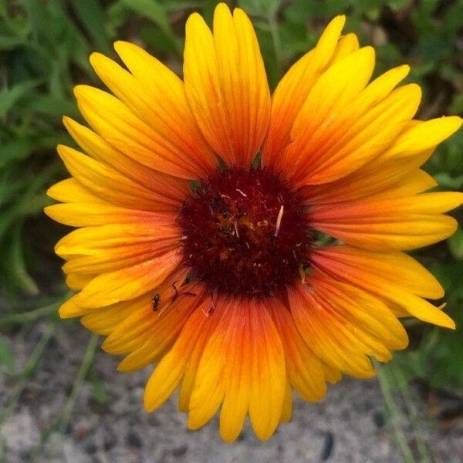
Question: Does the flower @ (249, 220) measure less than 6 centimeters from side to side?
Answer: No

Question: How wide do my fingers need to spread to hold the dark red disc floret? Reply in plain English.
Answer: Maybe 2.4 centimeters.

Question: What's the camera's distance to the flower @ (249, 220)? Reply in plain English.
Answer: I'd say 20.7 centimeters.

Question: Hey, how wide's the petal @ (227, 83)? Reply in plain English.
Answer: I'd say 1.4 centimeters.

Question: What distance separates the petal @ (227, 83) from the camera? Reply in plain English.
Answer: 19.9 centimeters.

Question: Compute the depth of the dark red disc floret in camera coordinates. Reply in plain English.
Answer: 20.8 centimeters, roughly.

